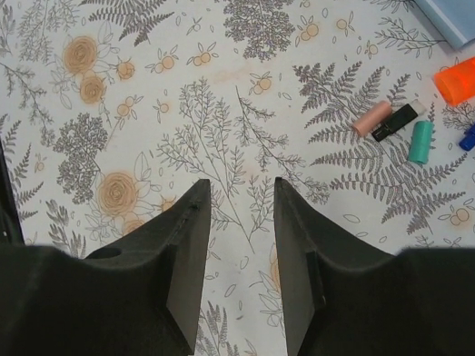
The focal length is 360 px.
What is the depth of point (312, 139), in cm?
28.5
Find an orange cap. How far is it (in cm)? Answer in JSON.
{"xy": [466, 79], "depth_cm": 25.2}
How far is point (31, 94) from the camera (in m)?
0.362
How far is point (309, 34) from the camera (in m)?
0.299
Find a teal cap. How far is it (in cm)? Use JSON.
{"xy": [420, 149], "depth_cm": 25.4}
